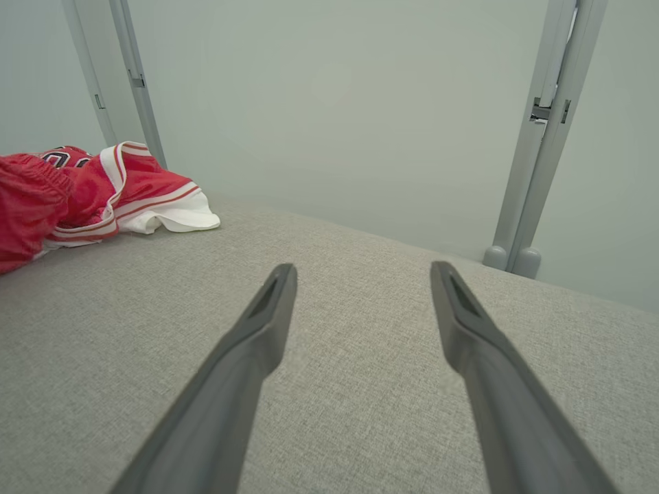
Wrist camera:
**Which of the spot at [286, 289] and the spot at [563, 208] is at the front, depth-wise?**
spot at [286, 289]

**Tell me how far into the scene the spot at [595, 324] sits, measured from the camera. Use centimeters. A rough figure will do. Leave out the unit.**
26

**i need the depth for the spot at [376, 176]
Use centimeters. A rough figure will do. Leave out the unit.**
67

